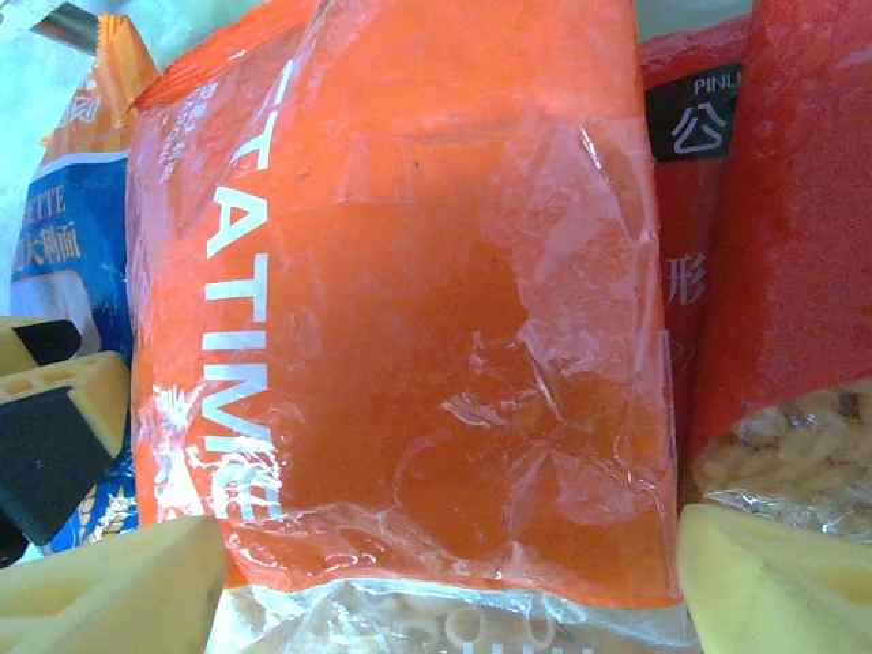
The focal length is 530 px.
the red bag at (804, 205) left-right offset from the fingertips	right 6.1 centimeters
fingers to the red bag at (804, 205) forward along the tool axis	2.1 centimeters
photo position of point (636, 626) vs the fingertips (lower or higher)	lower
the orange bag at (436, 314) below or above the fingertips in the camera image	above
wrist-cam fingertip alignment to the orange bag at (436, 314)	left 0.2 centimeters / up 3.6 centimeters
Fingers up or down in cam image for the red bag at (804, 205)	up
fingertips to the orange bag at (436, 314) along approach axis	1.5 centimeters
